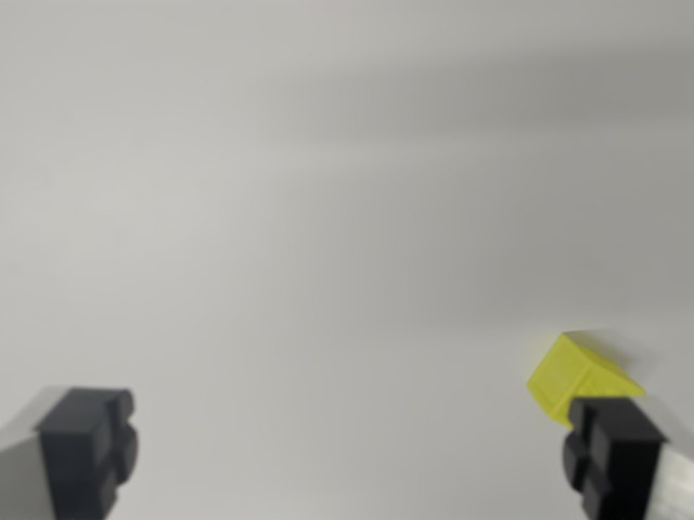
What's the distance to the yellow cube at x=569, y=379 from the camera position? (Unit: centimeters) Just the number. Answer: 42.0
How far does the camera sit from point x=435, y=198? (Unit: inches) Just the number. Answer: 17.0
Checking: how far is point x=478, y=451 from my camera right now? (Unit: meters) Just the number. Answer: 0.488
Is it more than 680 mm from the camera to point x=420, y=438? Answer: no
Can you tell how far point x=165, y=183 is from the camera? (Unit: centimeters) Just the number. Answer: 42.2
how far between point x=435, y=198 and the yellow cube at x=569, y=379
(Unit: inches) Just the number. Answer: 6.8
